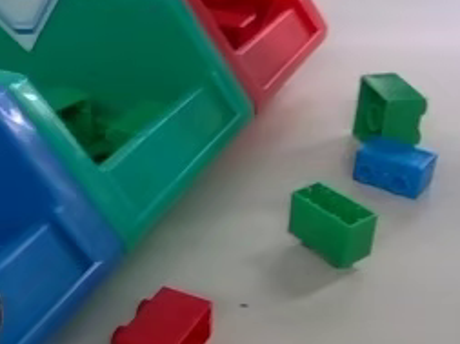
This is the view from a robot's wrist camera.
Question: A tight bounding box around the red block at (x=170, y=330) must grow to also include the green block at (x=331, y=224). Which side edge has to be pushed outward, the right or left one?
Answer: right

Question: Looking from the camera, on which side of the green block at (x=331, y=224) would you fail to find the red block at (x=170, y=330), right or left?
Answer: right

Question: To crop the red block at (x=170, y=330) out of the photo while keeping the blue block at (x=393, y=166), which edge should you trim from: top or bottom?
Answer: bottom

